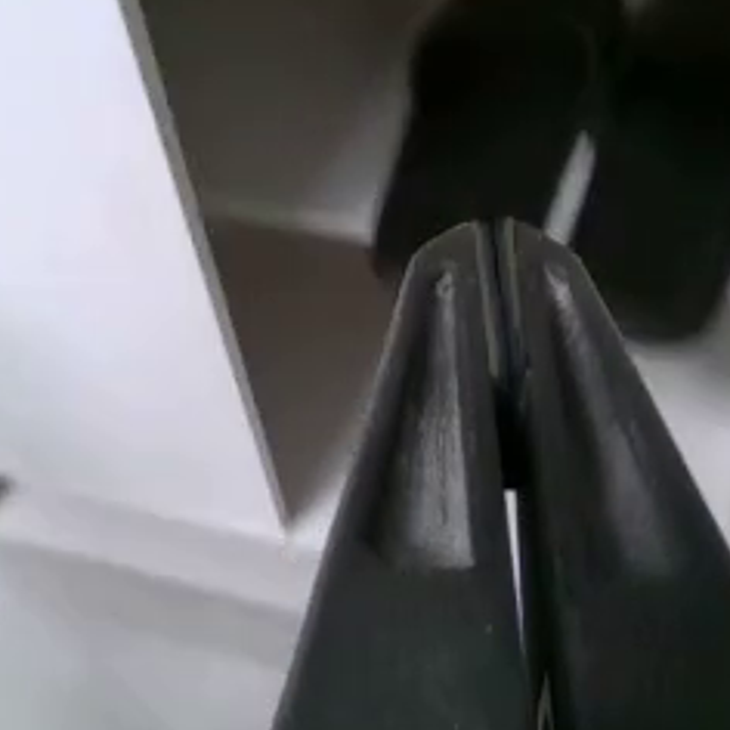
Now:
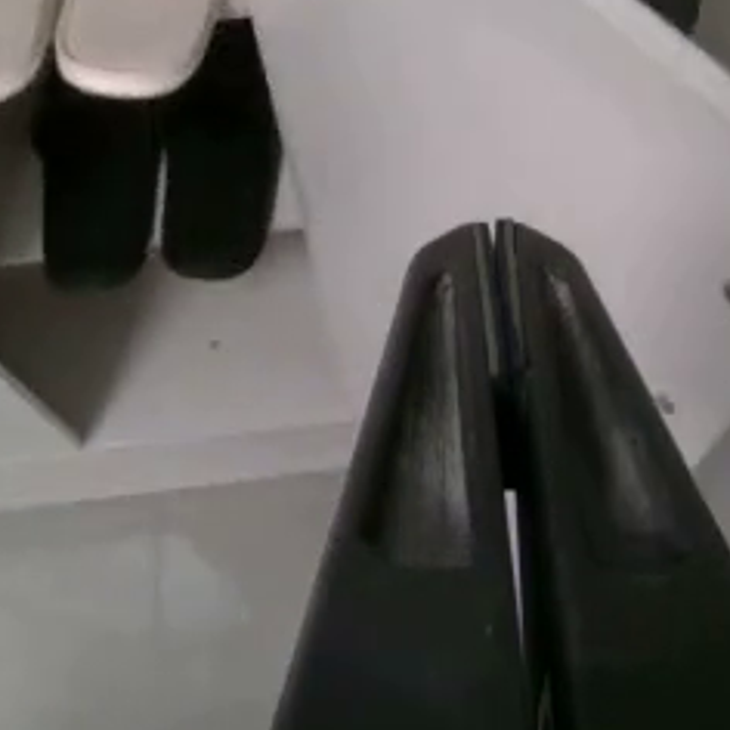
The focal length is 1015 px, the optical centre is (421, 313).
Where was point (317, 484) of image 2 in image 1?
hidden
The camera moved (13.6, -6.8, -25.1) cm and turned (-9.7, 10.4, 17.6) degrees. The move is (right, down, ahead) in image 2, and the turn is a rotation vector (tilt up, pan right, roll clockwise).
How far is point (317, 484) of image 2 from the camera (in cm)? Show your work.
In image 1: hidden, so can't triangulate
Depth by eye ≈ 96.3 cm
